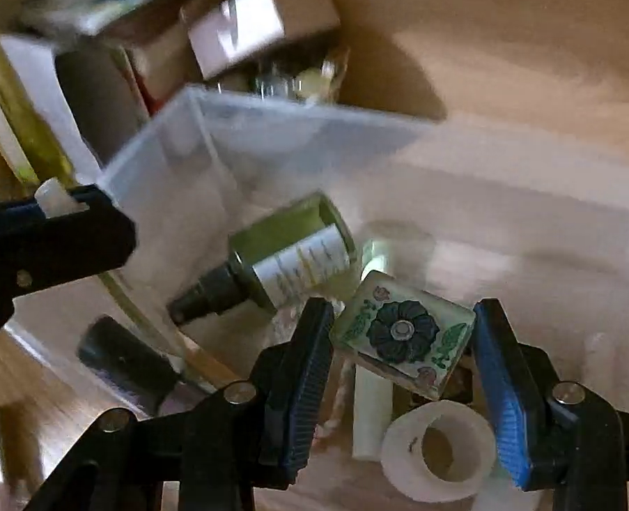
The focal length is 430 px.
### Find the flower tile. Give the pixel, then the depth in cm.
x=403, y=333, 11 centimetres

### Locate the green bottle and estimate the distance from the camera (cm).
x=283, y=259, 19 centimetres

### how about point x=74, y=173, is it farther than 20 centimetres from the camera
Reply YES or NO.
YES

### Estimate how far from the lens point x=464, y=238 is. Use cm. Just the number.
22

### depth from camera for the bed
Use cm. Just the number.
not visible

